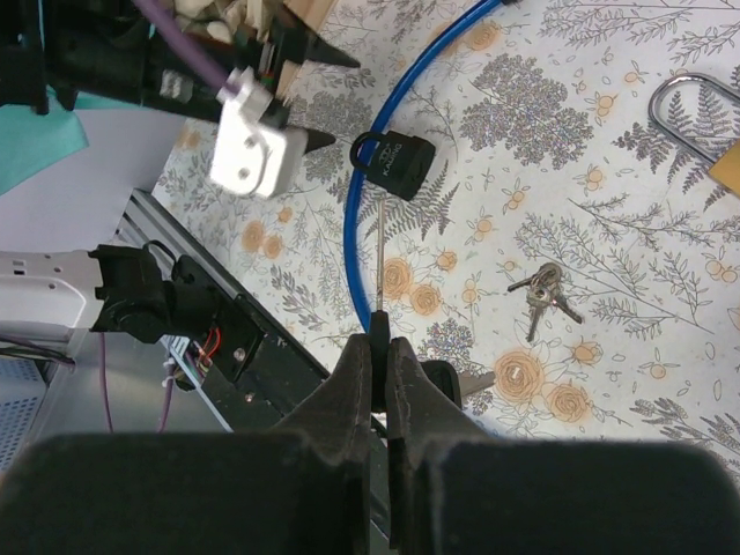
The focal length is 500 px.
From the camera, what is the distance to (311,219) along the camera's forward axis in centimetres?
54.9

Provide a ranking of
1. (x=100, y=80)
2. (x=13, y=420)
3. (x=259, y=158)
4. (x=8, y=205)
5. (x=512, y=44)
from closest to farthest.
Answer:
(x=259, y=158) → (x=100, y=80) → (x=512, y=44) → (x=8, y=205) → (x=13, y=420)

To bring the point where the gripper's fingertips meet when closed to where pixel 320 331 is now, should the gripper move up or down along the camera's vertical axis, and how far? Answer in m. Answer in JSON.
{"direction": "down", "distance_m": 0.035}

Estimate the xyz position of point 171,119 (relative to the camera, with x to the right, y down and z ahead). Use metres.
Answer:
(-0.301, -0.240, 0.769)

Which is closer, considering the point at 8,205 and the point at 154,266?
the point at 154,266

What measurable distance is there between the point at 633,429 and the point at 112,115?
0.752m

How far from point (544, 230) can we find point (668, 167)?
96mm

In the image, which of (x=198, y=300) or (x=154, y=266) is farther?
(x=198, y=300)

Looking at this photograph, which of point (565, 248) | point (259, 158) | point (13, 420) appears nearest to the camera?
point (259, 158)

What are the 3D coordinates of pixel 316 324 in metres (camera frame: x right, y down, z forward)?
(-0.055, 0.048, 0.517)

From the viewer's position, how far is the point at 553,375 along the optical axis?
1.203 feet

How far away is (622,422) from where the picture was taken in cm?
33.4

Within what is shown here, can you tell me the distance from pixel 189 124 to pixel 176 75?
0.446 meters

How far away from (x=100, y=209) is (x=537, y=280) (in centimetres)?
68.6

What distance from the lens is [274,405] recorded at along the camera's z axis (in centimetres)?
52.6

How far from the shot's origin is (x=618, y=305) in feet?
1.146

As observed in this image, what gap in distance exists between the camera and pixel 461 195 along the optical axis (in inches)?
17.42

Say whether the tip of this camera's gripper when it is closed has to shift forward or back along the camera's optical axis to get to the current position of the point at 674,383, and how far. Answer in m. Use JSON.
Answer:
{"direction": "forward", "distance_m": 0.170}

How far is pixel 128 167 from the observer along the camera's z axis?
0.779 meters

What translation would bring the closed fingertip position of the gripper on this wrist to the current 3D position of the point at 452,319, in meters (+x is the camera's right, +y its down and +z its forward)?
(0.067, 0.016, 0.276)

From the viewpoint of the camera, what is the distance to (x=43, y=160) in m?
0.499

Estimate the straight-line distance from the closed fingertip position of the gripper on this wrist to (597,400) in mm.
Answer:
260

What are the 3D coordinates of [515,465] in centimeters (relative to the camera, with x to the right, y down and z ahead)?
(0.9, 1.2, 3.2)

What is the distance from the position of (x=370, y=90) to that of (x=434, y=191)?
151mm

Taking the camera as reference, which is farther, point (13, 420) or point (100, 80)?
point (13, 420)

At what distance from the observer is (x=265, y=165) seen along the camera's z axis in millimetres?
294

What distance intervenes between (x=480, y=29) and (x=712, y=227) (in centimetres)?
27.3
